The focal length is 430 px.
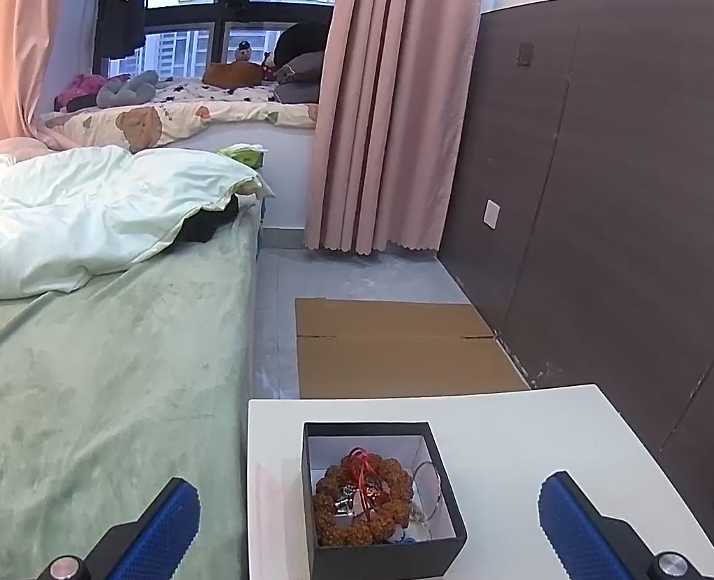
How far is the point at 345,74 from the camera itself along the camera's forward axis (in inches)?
60.14

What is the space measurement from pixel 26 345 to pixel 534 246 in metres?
1.308

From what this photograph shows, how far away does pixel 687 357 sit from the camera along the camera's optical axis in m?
0.668

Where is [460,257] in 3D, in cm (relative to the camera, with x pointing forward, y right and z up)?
(179.3, 44.0, 14.6)

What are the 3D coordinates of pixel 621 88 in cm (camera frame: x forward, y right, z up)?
(85.6, 65.5, 54.2)

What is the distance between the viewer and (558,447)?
1.343ft

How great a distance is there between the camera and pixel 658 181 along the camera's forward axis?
2.517 feet

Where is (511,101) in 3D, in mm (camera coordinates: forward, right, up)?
(1386, 547, 703)

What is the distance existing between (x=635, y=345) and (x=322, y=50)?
1.776 m

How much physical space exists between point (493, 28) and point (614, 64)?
0.782 m

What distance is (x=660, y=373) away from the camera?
2.424 feet

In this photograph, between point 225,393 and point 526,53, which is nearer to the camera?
point 225,393

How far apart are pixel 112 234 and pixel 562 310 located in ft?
3.642

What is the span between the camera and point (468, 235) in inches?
67.96

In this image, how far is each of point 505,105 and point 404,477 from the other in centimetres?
148.5

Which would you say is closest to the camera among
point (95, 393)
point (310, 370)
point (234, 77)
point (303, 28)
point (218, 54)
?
point (95, 393)

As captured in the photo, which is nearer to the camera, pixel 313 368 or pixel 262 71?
pixel 313 368

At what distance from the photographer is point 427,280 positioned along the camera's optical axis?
1818mm

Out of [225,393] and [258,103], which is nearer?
[225,393]

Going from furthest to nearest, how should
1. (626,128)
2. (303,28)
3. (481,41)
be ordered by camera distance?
(303,28), (481,41), (626,128)

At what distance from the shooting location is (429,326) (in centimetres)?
148.7

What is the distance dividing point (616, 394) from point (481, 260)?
835 mm

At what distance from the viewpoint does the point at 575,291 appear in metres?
1.058
